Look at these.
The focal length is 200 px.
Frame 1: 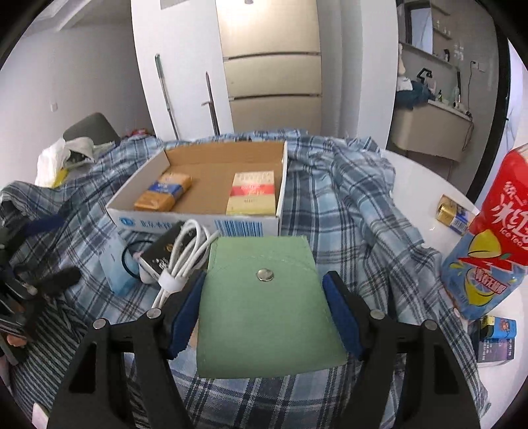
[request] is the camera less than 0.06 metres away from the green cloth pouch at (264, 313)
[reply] No.
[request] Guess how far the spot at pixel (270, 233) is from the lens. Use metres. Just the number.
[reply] 0.205
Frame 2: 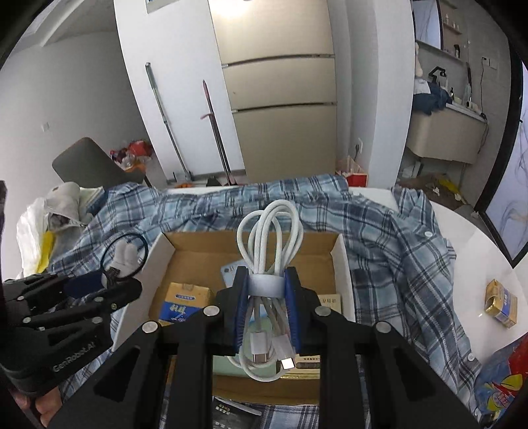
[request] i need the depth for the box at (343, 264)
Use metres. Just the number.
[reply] 0.200
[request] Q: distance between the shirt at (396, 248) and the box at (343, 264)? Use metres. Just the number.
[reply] 0.081
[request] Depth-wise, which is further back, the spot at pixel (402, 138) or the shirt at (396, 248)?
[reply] spot at pixel (402, 138)
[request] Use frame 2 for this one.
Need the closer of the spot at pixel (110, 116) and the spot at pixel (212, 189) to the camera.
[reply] spot at pixel (212, 189)
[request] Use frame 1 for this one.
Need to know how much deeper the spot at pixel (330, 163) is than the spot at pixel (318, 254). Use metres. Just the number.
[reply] 0.087
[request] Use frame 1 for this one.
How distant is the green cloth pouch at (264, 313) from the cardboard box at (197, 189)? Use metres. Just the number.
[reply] 0.252
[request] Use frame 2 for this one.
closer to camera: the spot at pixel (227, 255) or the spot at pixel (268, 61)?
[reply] spot at pixel (227, 255)
